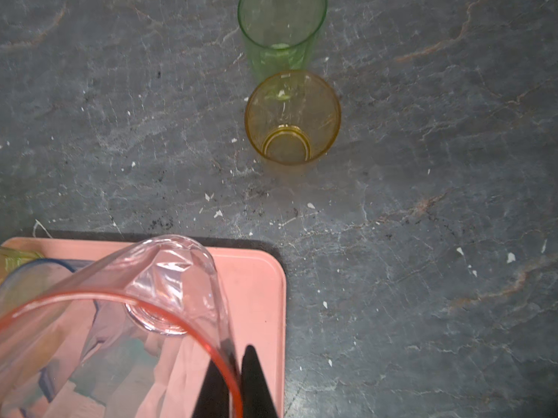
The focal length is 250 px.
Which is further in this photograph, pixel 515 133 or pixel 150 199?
pixel 515 133

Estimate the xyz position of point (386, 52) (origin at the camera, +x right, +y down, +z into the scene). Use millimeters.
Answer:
(128, -179, 340)

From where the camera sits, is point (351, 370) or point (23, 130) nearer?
point (351, 370)

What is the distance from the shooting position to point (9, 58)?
0.328 m

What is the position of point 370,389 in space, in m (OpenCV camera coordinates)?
(0.093, 0.178, 0.285)

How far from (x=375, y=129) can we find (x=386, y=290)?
0.175 metres

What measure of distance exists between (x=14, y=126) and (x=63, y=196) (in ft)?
0.455

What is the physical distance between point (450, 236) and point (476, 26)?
23.8 cm

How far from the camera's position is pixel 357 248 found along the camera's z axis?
0.305 meters

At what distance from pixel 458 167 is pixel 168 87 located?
0.365 meters

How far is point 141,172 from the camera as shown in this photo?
0.309m

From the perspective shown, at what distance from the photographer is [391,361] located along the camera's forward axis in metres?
0.290

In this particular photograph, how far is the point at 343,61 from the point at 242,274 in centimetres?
27.8

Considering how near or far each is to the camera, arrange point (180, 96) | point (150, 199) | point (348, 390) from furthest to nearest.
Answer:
point (180, 96) > point (150, 199) > point (348, 390)

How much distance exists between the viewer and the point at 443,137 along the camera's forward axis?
0.326 m

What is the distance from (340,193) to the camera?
314 mm

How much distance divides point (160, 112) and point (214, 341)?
12.60 inches

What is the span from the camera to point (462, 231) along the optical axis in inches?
12.27

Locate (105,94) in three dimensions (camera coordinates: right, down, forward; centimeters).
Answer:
(-24.4, -15.3, 32.3)

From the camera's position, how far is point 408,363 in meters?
0.290

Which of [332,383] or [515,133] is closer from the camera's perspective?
[332,383]

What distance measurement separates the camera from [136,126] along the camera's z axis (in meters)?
0.318

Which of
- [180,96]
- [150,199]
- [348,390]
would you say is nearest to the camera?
[348,390]
